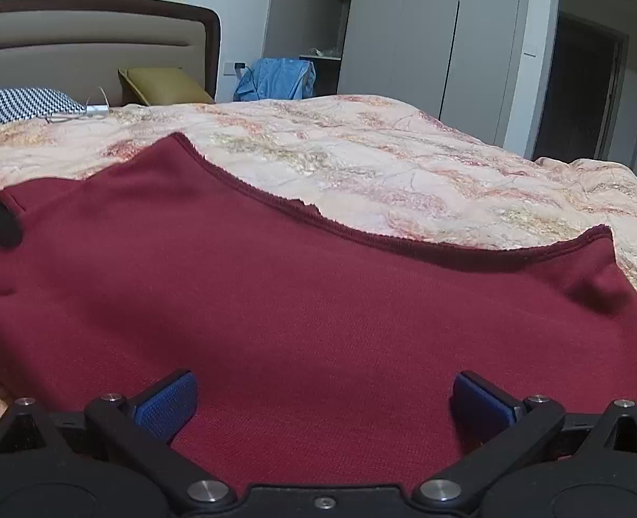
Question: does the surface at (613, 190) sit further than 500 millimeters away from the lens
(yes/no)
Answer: yes

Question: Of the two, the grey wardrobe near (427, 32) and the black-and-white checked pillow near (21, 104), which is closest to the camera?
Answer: Closer: the black-and-white checked pillow

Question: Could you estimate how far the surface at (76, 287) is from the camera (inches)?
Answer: I'd estimate 6.7 inches.

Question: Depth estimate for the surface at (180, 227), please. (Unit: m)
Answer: The depth is 0.236 meters.

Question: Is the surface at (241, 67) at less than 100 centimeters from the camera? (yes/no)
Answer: no

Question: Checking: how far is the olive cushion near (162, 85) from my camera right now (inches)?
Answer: The camera is 62.6 inches from the olive cushion near (162, 85).

